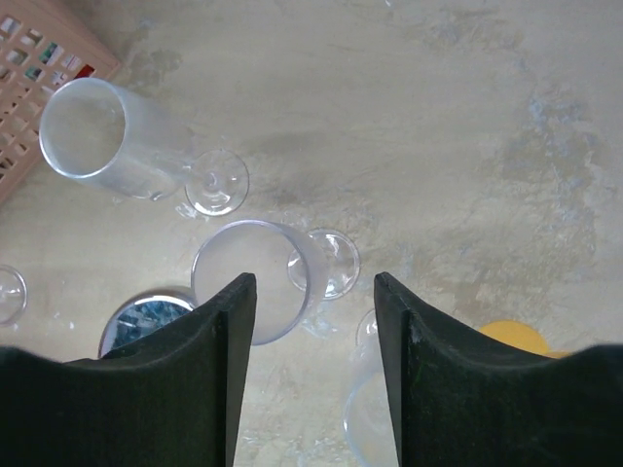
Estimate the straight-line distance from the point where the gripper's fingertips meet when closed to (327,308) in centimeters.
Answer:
22.2

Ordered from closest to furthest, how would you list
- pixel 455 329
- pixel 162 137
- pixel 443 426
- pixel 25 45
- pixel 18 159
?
pixel 443 426 → pixel 455 329 → pixel 162 137 → pixel 25 45 → pixel 18 159

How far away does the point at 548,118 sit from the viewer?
33.8 centimetres

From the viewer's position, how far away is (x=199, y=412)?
7.6 centimetres

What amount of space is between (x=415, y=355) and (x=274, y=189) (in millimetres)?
309

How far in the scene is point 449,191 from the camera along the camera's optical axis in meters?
0.35

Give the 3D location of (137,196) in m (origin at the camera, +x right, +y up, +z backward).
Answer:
(-0.122, 0.029, -0.256)

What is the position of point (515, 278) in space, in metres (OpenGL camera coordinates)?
(0.176, -0.036, -0.338)

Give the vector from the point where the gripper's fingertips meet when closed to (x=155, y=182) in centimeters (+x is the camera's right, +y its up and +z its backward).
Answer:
(-10.7, 5.3, -10.3)

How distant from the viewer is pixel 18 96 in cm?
35.4

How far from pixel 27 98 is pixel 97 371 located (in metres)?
0.43

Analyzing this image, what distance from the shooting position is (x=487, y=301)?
0.34 metres

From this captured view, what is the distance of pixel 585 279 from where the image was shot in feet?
1.08

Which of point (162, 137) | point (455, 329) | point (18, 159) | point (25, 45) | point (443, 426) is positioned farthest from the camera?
point (18, 159)

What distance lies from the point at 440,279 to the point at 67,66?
0.41m

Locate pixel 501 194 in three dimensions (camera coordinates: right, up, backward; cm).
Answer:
(16.6, 4.0, -34.3)

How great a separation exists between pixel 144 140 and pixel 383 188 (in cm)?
21.4

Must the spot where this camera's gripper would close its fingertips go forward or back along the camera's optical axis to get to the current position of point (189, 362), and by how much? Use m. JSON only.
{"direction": "back", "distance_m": 0.078}

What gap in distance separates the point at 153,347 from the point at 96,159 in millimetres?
192

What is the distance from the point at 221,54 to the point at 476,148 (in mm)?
271

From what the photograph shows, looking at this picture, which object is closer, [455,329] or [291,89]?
[455,329]

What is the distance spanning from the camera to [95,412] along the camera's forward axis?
4.7cm

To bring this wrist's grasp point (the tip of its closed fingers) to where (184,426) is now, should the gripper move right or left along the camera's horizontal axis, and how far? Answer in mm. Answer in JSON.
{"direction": "left", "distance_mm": 23}

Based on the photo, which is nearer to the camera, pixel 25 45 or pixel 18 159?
pixel 25 45

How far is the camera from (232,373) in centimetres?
10.4

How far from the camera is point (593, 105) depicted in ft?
1.09

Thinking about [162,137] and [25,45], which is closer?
[162,137]
